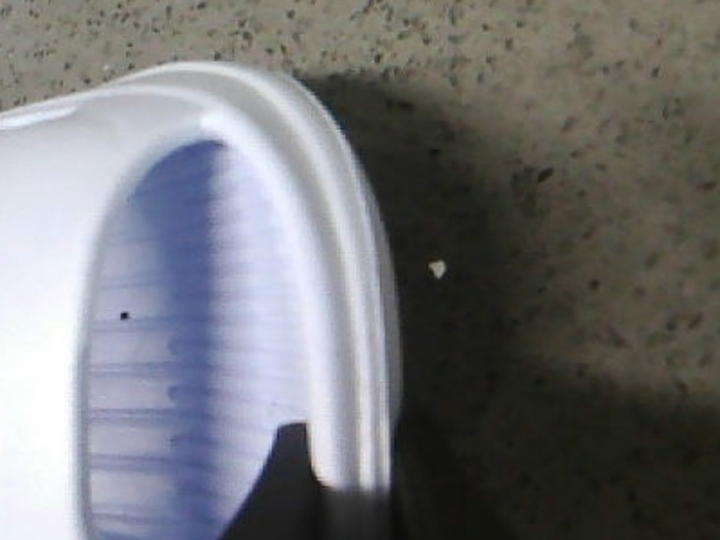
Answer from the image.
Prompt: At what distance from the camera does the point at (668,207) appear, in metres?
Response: 0.144 metres

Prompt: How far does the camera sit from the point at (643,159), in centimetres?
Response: 14.7 centimetres

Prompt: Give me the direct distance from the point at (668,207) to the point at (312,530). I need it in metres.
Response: 0.087 metres

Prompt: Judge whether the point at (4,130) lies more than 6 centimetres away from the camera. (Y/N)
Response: Y

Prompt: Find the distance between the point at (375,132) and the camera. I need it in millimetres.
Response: 177 millimetres

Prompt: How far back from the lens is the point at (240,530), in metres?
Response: 0.088 metres

